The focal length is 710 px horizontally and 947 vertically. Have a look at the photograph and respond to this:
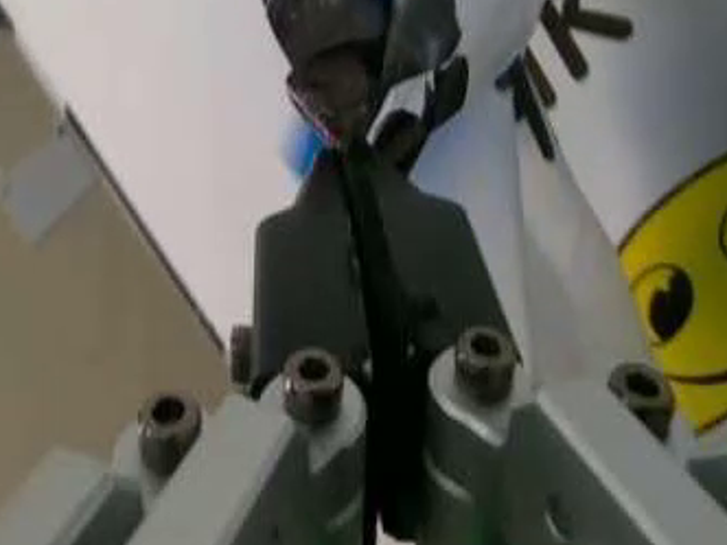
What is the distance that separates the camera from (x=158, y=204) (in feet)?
2.897

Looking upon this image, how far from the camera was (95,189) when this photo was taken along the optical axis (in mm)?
2225

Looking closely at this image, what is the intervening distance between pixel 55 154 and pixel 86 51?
153.5 centimetres

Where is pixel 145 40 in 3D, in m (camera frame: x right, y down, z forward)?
(-0.229, -0.182, 0.715)

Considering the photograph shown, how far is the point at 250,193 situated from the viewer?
0.723 m

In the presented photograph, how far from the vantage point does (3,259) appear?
2086 mm

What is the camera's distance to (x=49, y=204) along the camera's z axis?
2.166m

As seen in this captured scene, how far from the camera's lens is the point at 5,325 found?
205.9 centimetres

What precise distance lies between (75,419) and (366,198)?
2.168 m

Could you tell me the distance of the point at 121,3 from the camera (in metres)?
0.707

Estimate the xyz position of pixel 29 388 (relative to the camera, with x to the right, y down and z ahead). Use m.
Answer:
(-1.002, 0.265, 2.055)

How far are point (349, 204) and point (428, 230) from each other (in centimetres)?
1.6

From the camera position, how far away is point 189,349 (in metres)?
2.250

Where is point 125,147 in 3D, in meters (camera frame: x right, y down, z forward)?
(-0.302, -0.118, 0.870)

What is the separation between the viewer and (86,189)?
221.8 centimetres
